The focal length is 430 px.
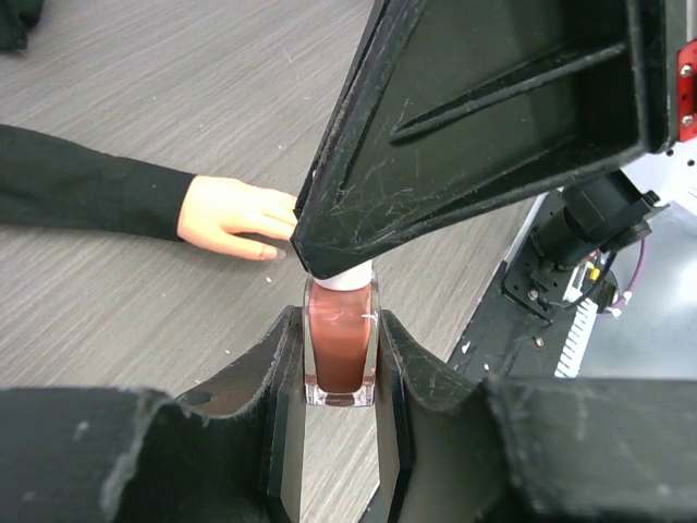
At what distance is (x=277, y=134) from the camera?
1.662 feet

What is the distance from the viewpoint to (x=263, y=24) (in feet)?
1.96

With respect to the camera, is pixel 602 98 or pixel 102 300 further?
pixel 102 300

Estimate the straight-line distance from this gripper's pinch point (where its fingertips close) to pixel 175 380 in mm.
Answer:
258

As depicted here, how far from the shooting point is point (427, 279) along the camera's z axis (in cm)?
46.5

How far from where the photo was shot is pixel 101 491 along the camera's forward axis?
0.095 ft

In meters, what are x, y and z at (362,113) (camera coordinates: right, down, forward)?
(0.003, -0.031, 0.090)

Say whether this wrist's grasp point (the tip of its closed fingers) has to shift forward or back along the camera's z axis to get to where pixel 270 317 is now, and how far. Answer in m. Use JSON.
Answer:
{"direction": "forward", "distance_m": 0.249}

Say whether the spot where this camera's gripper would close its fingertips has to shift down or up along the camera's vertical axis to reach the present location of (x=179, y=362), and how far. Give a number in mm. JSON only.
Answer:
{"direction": "down", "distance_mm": 65}

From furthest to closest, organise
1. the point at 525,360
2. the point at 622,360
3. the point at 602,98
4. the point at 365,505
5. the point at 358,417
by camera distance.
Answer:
the point at 622,360 → the point at 525,360 → the point at 358,417 → the point at 365,505 → the point at 602,98

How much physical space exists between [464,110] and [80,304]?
375mm

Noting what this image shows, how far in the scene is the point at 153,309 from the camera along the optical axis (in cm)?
37.4

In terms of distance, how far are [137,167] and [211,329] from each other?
0.528ft

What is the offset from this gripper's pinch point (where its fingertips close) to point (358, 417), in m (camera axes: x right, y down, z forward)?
(0.012, 0.118, 0.227)

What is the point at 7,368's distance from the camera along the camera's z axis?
0.32 m

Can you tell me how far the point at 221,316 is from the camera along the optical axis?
1.270 ft

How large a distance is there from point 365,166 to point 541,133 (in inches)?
1.67

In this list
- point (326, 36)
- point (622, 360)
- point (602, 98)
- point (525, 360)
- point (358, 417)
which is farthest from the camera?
point (326, 36)

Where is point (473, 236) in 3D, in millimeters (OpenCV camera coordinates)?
(148, -32, 512)

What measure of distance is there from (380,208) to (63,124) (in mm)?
470

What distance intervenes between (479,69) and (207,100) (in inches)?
18.93

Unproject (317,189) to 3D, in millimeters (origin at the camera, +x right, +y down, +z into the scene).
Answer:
(-7, -17, 99)

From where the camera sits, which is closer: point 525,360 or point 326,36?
point 525,360

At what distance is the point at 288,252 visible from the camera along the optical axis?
1.428ft

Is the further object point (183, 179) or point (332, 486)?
point (183, 179)

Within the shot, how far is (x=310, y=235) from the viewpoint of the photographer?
101 millimetres
